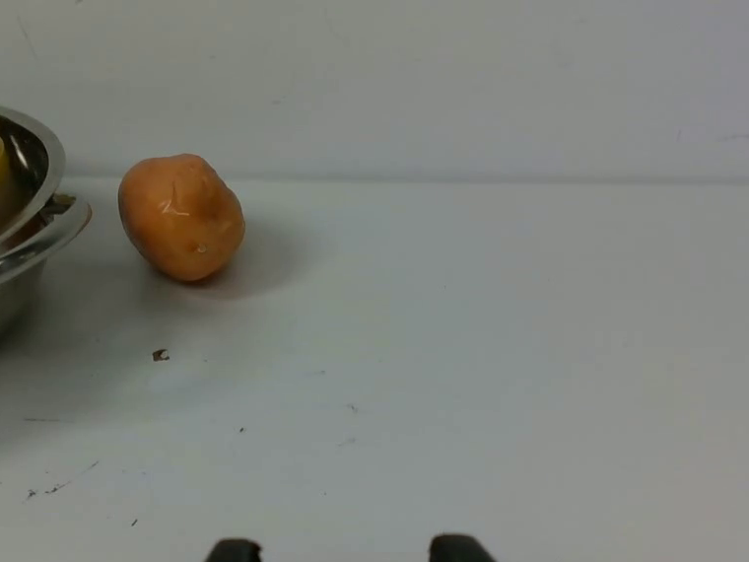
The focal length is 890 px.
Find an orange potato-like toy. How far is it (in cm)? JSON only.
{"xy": [183, 225], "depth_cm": 44.5}
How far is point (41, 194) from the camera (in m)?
0.405
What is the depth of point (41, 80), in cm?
57.6
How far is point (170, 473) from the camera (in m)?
0.362
